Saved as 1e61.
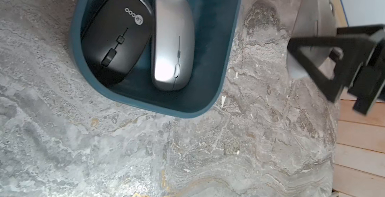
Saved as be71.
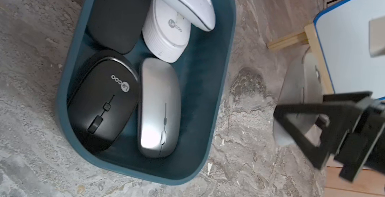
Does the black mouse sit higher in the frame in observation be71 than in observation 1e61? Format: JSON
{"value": "no"}

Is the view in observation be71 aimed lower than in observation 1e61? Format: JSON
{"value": "no"}

